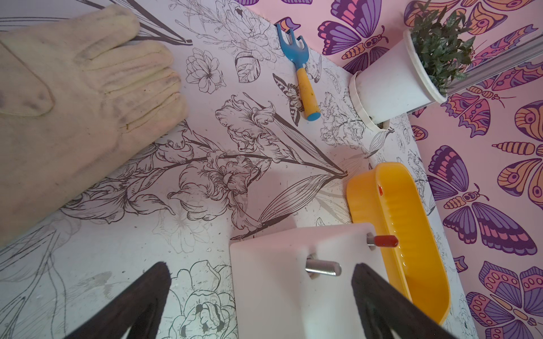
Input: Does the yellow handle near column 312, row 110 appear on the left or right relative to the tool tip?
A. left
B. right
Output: B
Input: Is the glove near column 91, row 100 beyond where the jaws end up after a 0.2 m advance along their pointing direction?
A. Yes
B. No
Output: B
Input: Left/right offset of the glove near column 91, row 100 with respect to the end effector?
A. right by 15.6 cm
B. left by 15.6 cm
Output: B
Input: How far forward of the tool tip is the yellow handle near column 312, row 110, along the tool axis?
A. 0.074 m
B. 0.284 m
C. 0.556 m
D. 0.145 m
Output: B
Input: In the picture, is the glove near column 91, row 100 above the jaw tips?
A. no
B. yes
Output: B
